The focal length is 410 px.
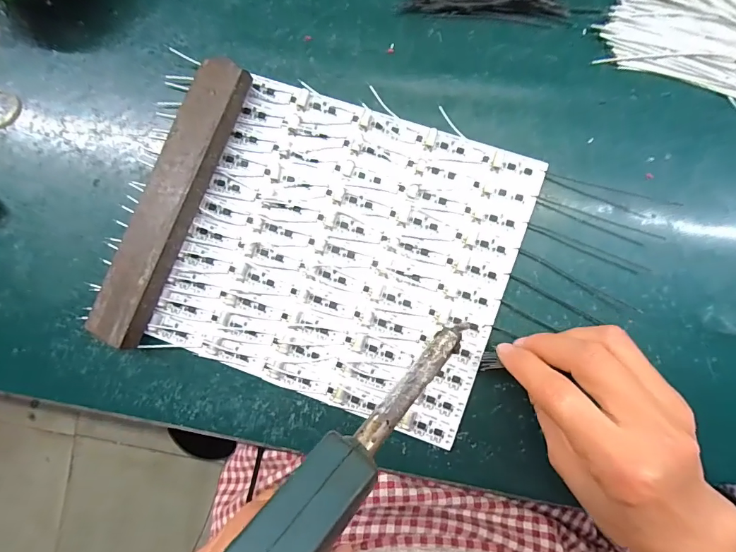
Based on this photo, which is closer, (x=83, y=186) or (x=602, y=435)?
(x=602, y=435)

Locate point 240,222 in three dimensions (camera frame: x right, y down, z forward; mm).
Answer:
(-89, -38, 282)

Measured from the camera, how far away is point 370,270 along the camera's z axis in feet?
0.90

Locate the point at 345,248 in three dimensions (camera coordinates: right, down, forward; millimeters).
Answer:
(-16, -19, 275)

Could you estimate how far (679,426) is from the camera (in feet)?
0.60

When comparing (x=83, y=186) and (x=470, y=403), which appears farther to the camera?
(x=83, y=186)

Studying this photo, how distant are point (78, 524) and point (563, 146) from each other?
1.38 meters

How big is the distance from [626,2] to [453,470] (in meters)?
0.32

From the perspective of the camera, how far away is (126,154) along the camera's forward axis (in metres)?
0.29

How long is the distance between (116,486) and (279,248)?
1.16 metres

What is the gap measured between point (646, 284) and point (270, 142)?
266 mm

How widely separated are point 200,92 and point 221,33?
5.5 centimetres

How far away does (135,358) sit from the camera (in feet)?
0.94

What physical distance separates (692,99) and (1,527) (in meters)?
1.62

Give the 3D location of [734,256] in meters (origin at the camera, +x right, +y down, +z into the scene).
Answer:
(0.230, -0.012, 0.255)

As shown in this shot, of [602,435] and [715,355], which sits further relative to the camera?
[715,355]

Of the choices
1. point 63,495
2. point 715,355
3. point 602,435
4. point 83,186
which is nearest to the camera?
point 602,435

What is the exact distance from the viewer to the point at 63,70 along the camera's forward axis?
0.30 m

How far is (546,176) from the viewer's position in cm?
26.7

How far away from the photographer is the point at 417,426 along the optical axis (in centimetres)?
26.5

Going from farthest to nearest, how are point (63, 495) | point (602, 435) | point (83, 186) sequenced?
point (63, 495) → point (83, 186) → point (602, 435)

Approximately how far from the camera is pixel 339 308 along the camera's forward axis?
275 millimetres

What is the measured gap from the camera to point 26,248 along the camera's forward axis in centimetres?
29.6
